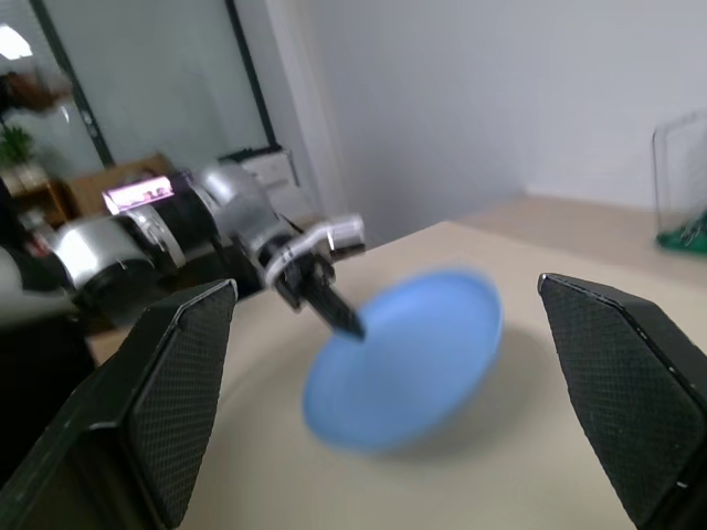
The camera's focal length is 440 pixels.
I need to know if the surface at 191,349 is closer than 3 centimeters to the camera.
No
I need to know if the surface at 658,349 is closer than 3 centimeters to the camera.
No
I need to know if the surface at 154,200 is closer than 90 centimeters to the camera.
Yes
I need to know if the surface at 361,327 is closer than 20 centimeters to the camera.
No
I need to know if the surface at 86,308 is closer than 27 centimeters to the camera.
No
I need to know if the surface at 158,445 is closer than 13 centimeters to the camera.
Yes
